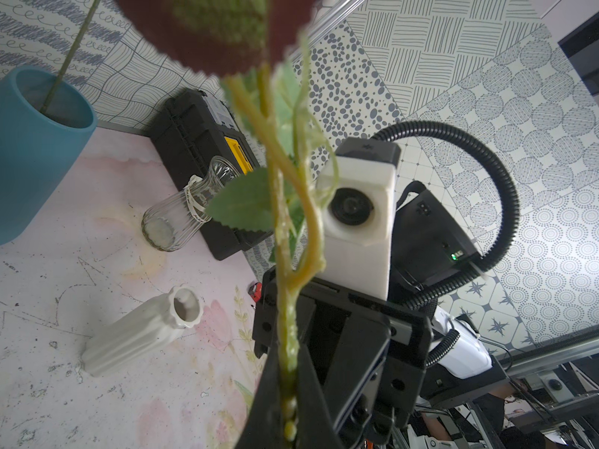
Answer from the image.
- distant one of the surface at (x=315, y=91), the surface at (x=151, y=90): The surface at (x=315, y=91).
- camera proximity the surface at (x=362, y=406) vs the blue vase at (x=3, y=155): The surface at (x=362, y=406).
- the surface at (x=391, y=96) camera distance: 69.8 cm.
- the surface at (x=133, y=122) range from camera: 63.2 cm.
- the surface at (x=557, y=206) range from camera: 62.4 cm.
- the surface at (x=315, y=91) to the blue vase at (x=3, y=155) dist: 70.0 cm.
